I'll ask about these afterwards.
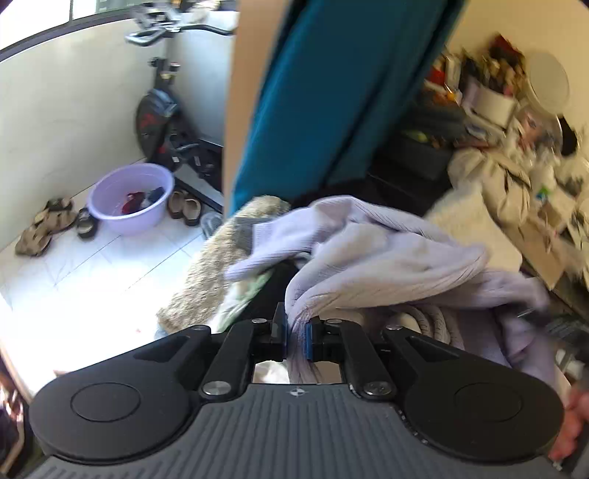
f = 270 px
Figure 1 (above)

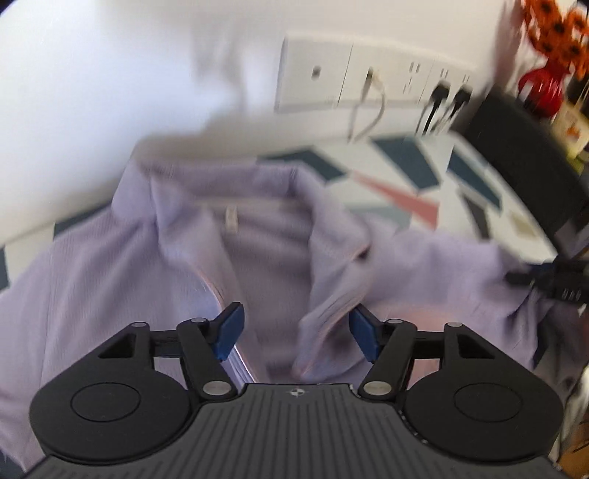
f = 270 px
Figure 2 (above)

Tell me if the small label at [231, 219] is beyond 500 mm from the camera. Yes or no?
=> No.
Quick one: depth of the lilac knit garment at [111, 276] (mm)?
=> 175 mm.
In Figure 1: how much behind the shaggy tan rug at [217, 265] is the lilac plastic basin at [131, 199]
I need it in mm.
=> 819 mm.
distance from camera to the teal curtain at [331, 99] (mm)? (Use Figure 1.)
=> 362 mm.
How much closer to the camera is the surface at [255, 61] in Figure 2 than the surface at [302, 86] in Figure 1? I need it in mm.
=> 117 mm.
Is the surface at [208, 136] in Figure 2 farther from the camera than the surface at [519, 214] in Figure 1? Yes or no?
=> No.
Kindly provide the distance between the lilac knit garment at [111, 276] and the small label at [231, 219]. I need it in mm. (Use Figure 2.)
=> 113 mm.
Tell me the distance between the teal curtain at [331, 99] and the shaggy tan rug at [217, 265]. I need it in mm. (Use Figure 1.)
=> 305 mm.
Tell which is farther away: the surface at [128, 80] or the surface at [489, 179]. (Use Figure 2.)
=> The surface at [489, 179].
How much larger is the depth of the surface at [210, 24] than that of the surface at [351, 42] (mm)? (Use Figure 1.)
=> 718 mm.
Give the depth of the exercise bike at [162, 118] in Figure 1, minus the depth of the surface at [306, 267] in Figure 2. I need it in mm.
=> 871 mm.
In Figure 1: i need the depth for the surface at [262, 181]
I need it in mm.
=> 521 mm.
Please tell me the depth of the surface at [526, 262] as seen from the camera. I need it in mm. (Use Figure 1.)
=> 395 mm.
